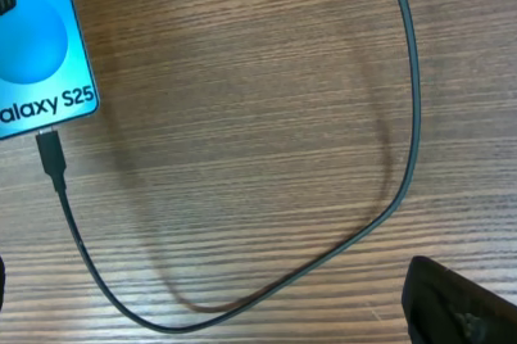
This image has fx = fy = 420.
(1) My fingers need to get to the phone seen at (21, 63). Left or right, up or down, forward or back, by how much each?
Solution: Left: 3.7 in, then up: 0.4 in, then forward: 5.2 in
